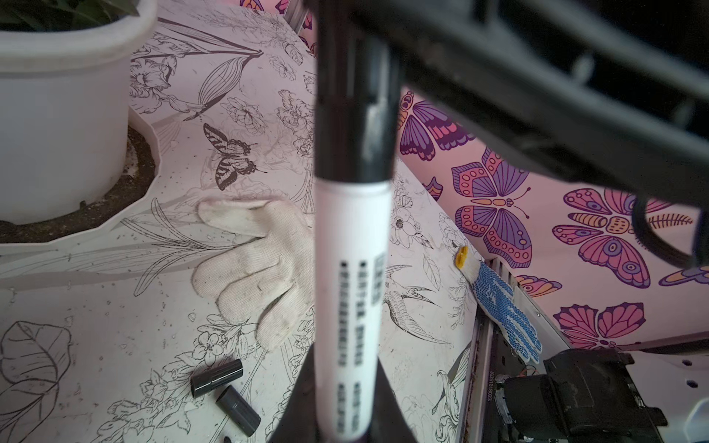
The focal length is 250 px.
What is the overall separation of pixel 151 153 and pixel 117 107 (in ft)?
0.288

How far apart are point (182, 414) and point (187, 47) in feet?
1.344

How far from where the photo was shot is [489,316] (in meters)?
0.442

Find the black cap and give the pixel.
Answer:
(355, 126)

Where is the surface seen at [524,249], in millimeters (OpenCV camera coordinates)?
(407, 68, 549)

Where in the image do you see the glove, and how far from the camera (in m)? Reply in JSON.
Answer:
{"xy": [249, 268], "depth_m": 0.242}

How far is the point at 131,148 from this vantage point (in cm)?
23.7

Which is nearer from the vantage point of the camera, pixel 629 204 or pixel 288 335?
pixel 288 335

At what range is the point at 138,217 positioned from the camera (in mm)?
215

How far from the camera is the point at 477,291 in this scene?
45.3cm

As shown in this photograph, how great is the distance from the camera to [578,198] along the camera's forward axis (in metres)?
0.468

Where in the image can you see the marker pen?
(351,237)

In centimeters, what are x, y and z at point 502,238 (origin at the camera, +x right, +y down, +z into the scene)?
(36.7, 4.7, 56.3)

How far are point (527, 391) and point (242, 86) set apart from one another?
1.806ft

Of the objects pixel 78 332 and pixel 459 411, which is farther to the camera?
pixel 459 411

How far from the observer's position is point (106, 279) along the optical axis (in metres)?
0.184

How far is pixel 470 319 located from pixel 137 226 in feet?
1.519

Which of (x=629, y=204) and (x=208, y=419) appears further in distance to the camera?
(x=629, y=204)

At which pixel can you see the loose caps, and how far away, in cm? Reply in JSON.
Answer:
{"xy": [217, 377], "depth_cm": 18.3}

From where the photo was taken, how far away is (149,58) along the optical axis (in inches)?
12.01

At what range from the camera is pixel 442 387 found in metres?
0.312
